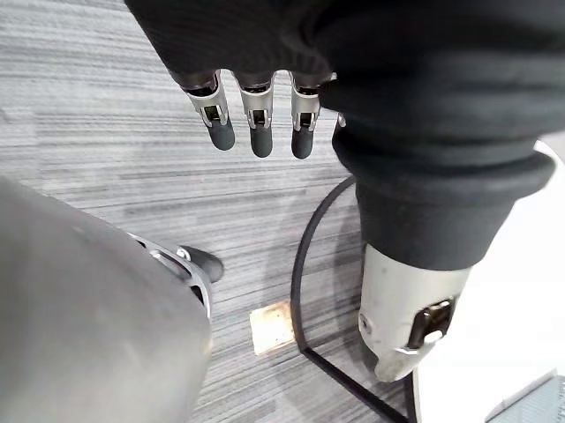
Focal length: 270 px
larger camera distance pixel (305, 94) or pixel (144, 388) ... pixel (305, 94)
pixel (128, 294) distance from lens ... 0.127 metres
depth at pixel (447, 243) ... 0.066 metres
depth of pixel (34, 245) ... 0.096 metres
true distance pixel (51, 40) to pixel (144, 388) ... 0.641 metres
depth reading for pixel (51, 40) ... 0.471 metres
